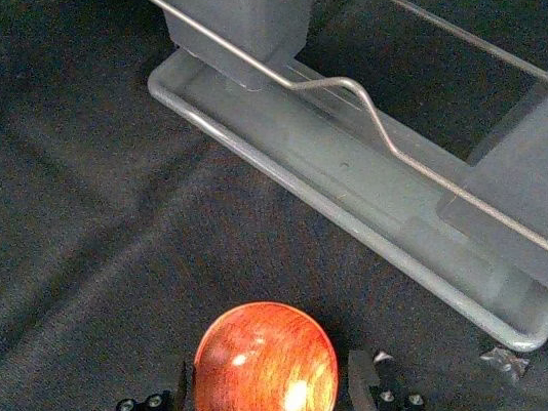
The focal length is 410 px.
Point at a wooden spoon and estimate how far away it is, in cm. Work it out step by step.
Location: (266, 367)
Edge pixels: (194, 383), (337, 369)
Apparent size = √((337 - 194)² + (383 - 369)²) = 144 px
Real size ≈ 6.1 cm
Depth = focal length · real size / apparent size = 410 · 6.1 / 144 = 17.4 cm
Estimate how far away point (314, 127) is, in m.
0.226
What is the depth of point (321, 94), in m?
0.231
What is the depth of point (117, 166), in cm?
22.9
